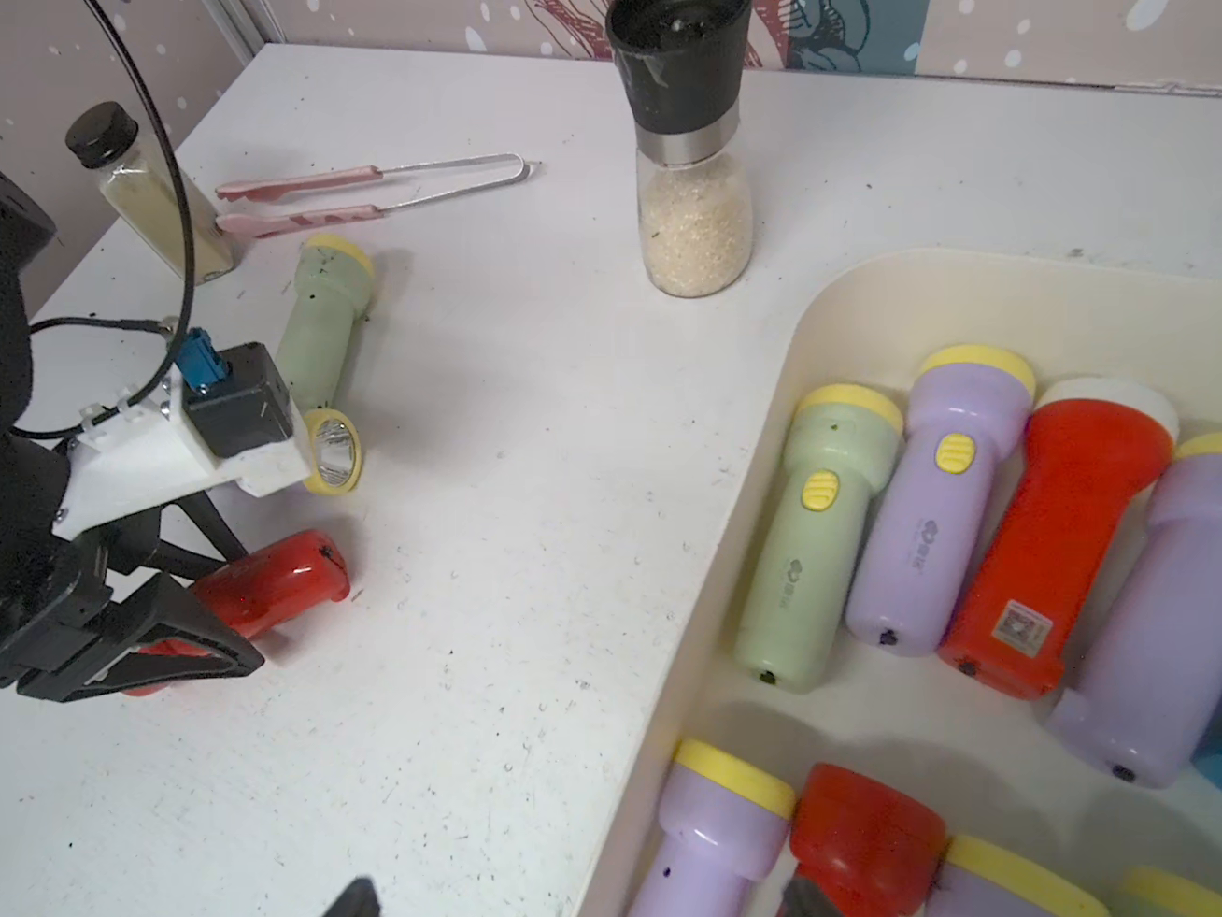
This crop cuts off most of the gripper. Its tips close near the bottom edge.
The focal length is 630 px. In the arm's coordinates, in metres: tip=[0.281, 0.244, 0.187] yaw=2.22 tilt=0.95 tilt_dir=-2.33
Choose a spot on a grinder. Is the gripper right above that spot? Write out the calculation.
Grinder: at (691, 190)
Where the gripper would land: (672, 905)
Error right in the image ~ 0.030 m
Error up in the image ~ 0.296 m
Image right, in the arm's axes = (cos(yaw), sin(yaw)) = (cos(2.22), sin(2.22)) = (-0.605, 0.797)
Image up, in the arm's axes = (-sin(yaw), cos(yaw)) = (-0.797, -0.605)
Move = error right * image right + error up * image up = 0.030 * (-0.605, 0.797) + 0.296 * (-0.797, -0.605) = (-0.254, -0.155) m
Target = tip + move = (0.281, 0.244) + (-0.254, -0.155) = (0.027, 0.089) m
Distance to move = sqrt((-0.254)**2 + (-0.155)**2) = 0.298 m
Lined up (within 0.02 m)? 0.298 >= 0.02, so no
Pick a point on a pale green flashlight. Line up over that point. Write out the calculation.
Pale green flashlight: at (324, 327)
Where the gripper would land: (672, 905)
Error right in the image ~ -0.196 m
Error up in the image ~ 0.292 m
Image right, in the arm's axes = (cos(yaw), sin(yaw)) = (cos(2.22), sin(2.22)) = (-0.605, 0.797)
Image up, in the arm's axes = (-sin(yaw), cos(yaw)) = (-0.797, -0.605)
Move = error right * image right + error up * image up = -0.196 * (-0.605, 0.797) + 0.292 * (-0.797, -0.605) = (-0.114, -0.333) m
Target = tip + move = (0.281, 0.244) + (-0.114, -0.333) = (0.167, -0.089) m
Distance to move = sqrt((-0.114)**2 + (-0.333)**2) = 0.352 m
Lined up before moving (within 0.02 m)? 0.352 >= 0.02, so no
